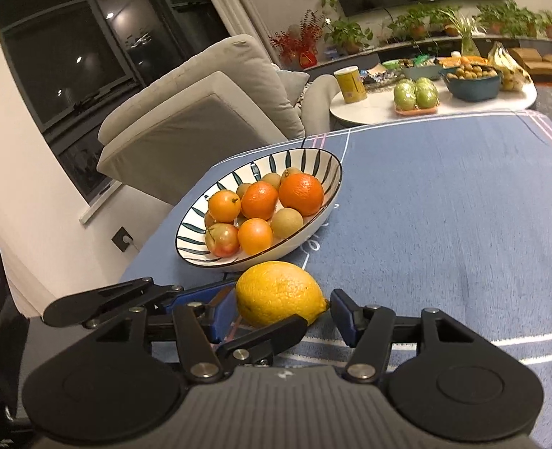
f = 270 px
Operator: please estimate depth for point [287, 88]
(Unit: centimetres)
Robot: about 72.6 centimetres
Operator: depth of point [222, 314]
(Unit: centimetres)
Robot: about 10.5 centimetres
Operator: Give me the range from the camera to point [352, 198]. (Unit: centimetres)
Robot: about 25.1 centimetres
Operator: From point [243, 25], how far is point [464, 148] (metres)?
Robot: about 2.365 metres
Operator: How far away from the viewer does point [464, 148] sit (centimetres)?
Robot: about 23.1 centimetres
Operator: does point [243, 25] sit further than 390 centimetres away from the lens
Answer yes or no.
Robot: no
